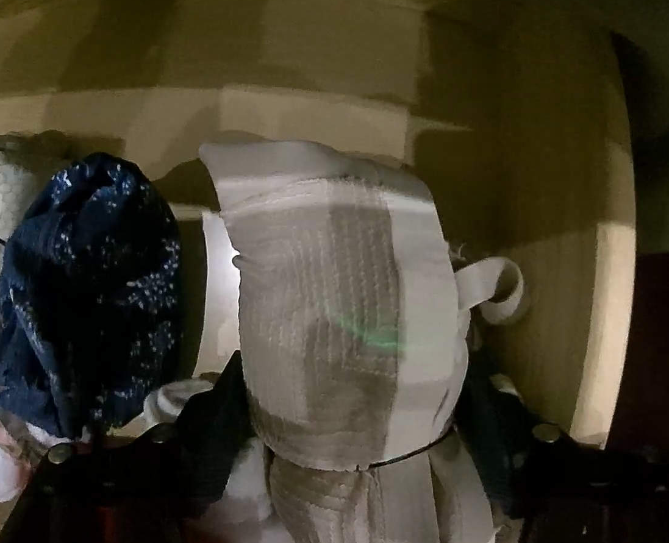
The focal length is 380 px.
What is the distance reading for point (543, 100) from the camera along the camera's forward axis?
11.5 cm

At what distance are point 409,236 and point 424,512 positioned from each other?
7.3cm

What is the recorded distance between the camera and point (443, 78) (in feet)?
0.508

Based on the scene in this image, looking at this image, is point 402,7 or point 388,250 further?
point 402,7

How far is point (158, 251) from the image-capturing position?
128mm

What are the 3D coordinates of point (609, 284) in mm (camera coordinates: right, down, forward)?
(72, 4, 79)

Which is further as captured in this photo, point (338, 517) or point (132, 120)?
point (132, 120)

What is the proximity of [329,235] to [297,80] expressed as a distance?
10.1 cm

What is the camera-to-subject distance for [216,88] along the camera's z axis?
154 millimetres

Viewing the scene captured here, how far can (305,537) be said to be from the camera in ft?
0.286

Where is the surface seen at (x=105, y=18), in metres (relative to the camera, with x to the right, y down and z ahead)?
(-0.140, -0.151, 0.155)

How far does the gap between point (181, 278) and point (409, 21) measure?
0.160m

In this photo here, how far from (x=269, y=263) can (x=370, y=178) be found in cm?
3.3

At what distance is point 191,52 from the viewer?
154 mm

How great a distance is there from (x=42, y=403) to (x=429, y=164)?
184 millimetres

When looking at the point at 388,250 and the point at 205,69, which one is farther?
the point at 205,69

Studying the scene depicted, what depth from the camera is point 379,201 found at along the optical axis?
0.089 metres

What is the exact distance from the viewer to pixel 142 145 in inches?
6.08

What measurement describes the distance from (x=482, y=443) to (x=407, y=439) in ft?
0.064

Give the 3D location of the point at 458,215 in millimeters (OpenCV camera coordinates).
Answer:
(54, -24, 156)

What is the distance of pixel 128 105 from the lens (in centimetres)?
15.5
